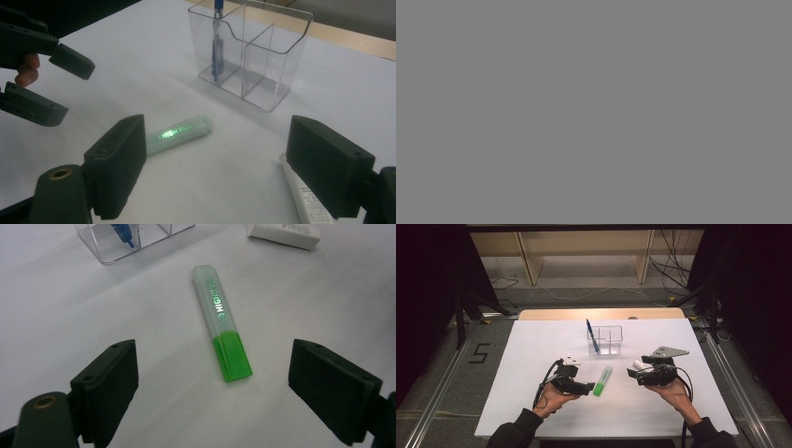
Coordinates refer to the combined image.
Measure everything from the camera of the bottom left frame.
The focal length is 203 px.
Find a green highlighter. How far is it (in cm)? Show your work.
Position in the image: (221, 321)
Edges: (207, 326), (232, 318)
Span in pixels = sqrt((232 - 207)^2 + (326 - 318)^2) = 26 px
True span ≈ 2.4 cm
Distance = focal length * true span / span in pixels = 203 * 2.4 / 26 = 18.7 cm
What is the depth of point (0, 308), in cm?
17.2
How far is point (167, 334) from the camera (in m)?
0.187
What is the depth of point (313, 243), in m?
0.256
